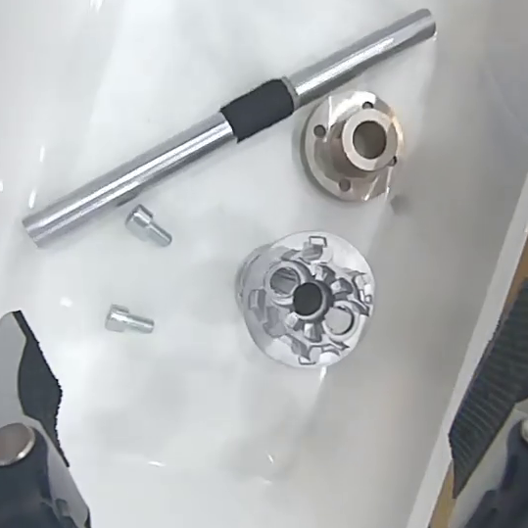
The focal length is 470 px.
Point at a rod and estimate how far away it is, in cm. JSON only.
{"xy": [272, 100], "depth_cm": 22.5}
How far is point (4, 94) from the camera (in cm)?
20.3
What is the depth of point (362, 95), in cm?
24.0
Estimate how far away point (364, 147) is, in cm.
24.0
